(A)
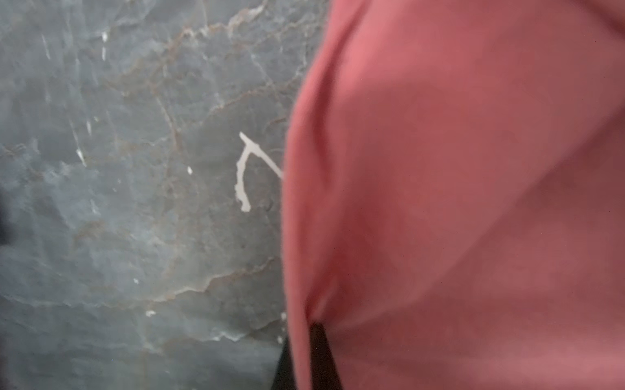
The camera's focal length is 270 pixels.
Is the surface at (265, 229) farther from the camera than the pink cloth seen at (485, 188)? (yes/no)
yes

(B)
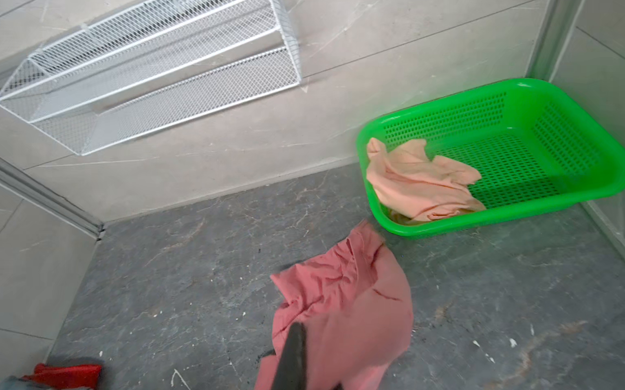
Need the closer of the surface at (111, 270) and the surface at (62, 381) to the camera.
surface at (62, 381)

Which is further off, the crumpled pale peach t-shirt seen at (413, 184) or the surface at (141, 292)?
surface at (141, 292)

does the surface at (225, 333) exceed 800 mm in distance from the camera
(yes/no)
no

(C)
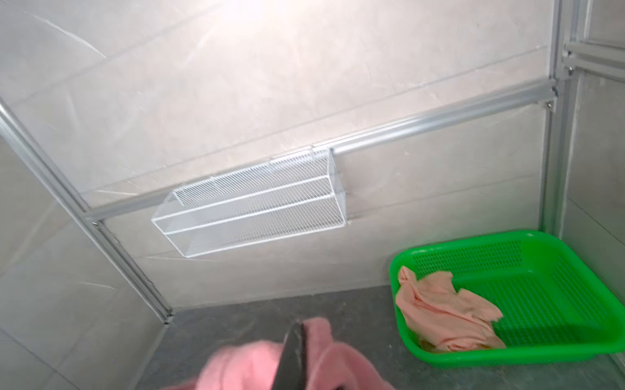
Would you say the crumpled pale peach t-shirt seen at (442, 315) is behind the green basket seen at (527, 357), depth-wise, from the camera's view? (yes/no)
yes

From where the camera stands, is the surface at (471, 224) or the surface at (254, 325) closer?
surface at (471, 224)

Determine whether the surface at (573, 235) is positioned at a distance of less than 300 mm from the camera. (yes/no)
no

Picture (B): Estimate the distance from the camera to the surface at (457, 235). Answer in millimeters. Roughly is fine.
504

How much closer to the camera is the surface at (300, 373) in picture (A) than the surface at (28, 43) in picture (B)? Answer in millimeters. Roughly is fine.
365

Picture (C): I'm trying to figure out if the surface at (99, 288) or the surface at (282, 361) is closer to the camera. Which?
surface at (282, 361)

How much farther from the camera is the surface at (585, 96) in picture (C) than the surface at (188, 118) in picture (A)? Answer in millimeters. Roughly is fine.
372

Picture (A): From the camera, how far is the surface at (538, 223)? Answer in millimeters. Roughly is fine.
73

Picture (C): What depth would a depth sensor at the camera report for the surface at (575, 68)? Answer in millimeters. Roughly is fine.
451

